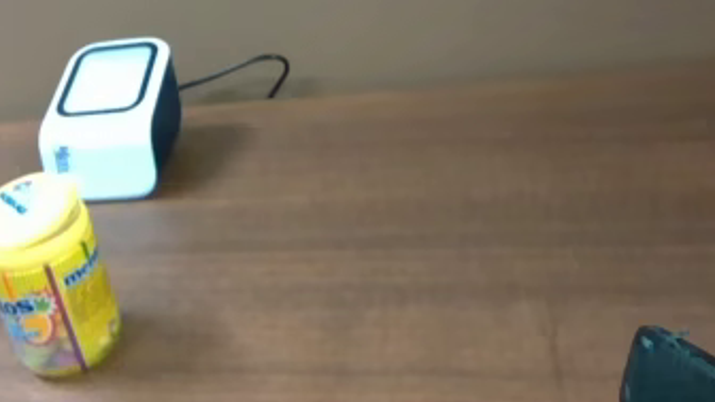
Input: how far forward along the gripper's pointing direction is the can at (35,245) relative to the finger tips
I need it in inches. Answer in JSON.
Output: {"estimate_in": 7.7}
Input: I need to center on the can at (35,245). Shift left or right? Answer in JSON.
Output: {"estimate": "left"}
